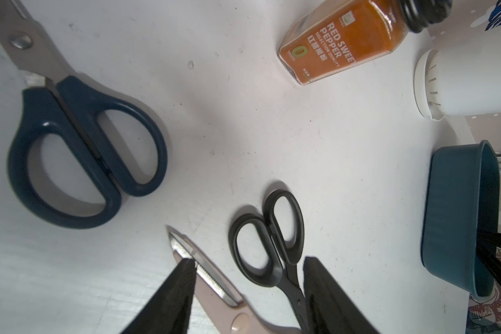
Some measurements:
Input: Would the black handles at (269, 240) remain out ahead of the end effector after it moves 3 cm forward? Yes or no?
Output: yes
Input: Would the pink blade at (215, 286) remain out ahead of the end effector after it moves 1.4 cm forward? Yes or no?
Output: yes
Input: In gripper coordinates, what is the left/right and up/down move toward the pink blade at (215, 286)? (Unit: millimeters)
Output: left by 26, down by 61
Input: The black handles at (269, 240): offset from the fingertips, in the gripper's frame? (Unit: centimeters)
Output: right by 1.6, down by 4.8, forward by 5.6
